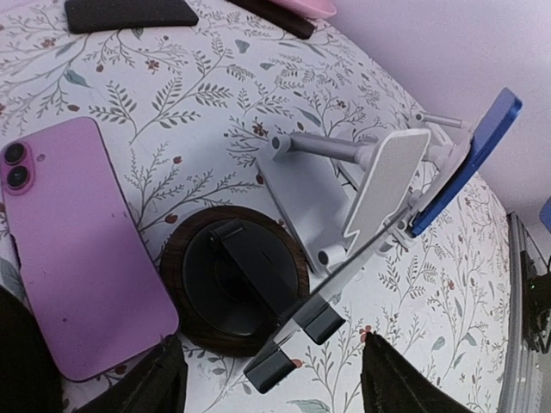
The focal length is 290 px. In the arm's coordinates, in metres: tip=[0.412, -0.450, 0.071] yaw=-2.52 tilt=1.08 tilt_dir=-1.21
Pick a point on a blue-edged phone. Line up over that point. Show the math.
Blue-edged phone: pixel (498, 120)
Where the gripper would land: (222, 356)
Offset right in the picture ≈ 0.137 m
Offset up in the picture ≈ 0.126 m
Picture right, in the arm's axes = (cos(yaw), sin(yaw)) = (cos(-2.52), sin(-2.52)) = (-0.813, -0.582)
Picture up, in the arm's axes = (-sin(yaw), cos(yaw)) = (0.582, -0.813)
Move = offset right × picture right + offset up × picture up = 0.137 × (-0.813, -0.582) + 0.126 × (0.582, -0.813) = (-0.038, -0.182) m
Target = tip + move = (0.412, -0.450) + (-0.038, -0.182) = (0.374, -0.632) m
Distance to move = √((-0.038)² + (-0.182)²) = 0.186 m
Lined up already (within 0.02 m)? 0.186 ≥ 0.02, so no
